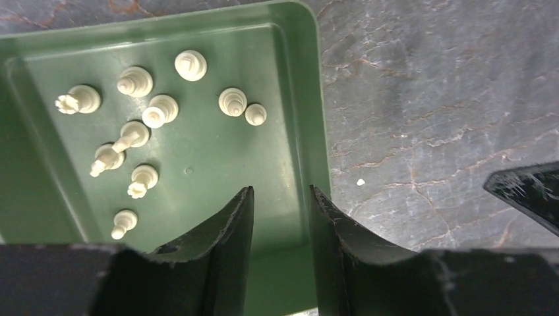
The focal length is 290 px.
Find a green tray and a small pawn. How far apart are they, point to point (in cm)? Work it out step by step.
Green tray: at (214, 155), depth ~ 21.6 cm
Small pawn: at (124, 220), depth ~ 20.8 cm
Offset across the image ~ 8.1 cm
Depth offset = 21.6 - 20.8 = 0.8 cm
Straight-line distance = sqrt(offset across the image**2 + depth offset**2) = sqrt(8.1**2 + 0.8**2) = 8.1 cm
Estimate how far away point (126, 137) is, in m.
0.172
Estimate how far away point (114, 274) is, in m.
0.033
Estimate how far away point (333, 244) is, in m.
0.080
